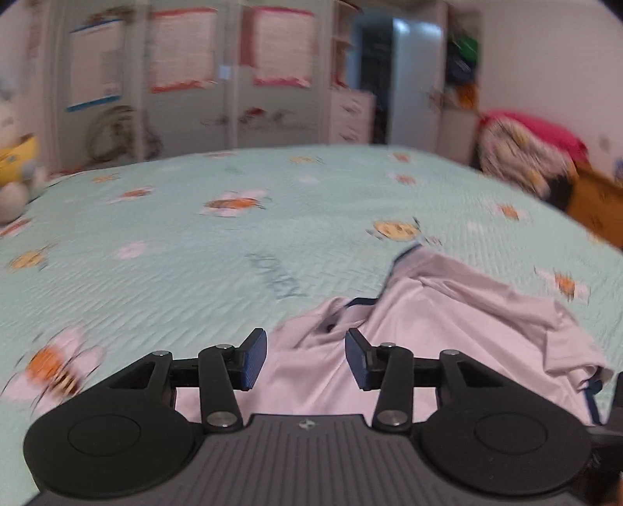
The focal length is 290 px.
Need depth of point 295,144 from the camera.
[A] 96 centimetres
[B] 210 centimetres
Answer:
B
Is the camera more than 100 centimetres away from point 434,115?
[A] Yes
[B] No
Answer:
A
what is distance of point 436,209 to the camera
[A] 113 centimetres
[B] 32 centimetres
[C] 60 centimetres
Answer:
C
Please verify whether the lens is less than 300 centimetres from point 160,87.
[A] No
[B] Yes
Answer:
B
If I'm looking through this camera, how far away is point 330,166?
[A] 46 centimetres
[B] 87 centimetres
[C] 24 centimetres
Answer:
B
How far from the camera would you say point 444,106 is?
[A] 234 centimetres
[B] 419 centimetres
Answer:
A
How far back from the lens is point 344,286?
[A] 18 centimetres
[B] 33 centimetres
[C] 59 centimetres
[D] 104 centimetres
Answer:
B
